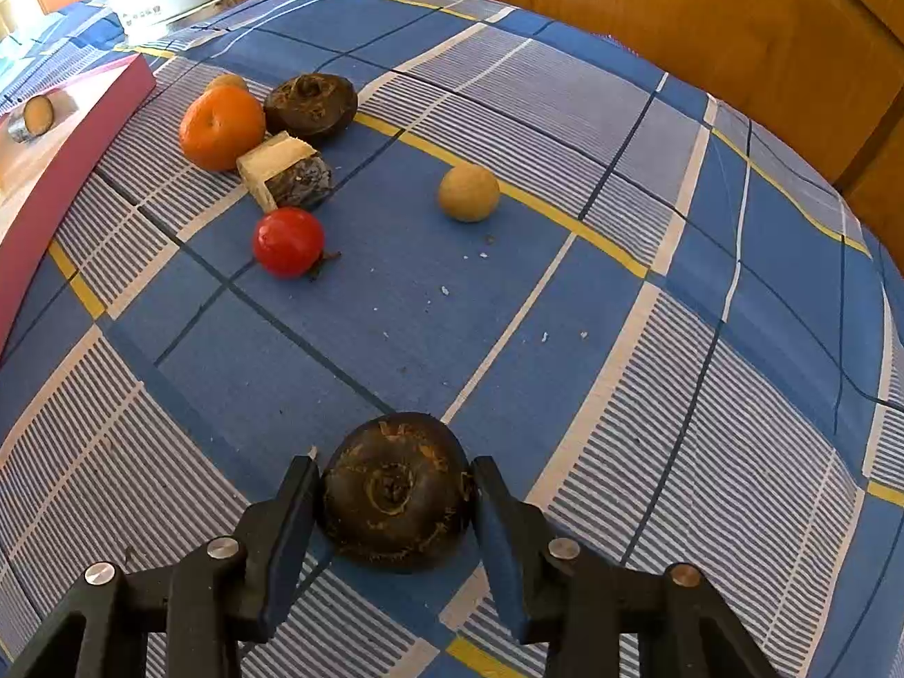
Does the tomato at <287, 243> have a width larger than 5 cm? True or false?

False

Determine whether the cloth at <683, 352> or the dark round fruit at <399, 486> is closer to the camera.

dark round fruit

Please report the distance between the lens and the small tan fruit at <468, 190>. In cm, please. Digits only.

15

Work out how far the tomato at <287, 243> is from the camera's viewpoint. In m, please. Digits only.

0.14

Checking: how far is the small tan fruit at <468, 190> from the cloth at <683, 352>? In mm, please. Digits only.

107

